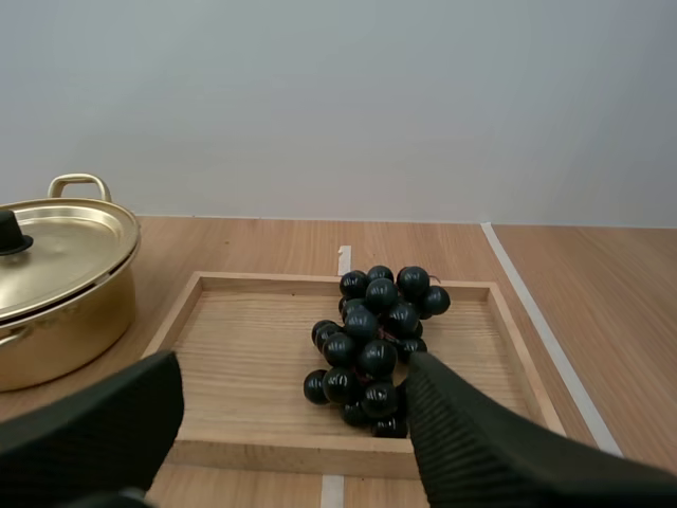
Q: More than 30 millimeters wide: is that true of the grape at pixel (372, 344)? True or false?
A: False
